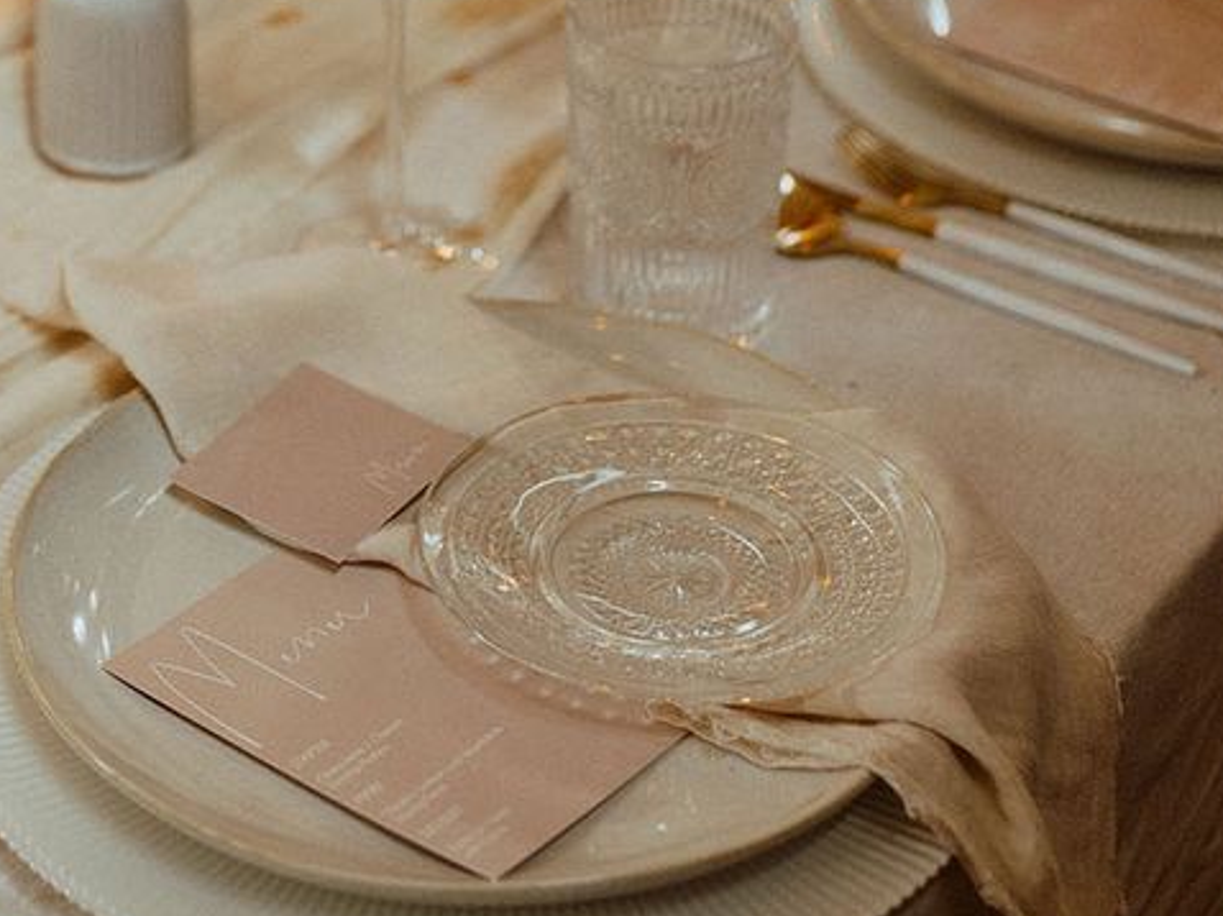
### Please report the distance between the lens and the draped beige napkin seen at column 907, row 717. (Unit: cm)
117.6 cm

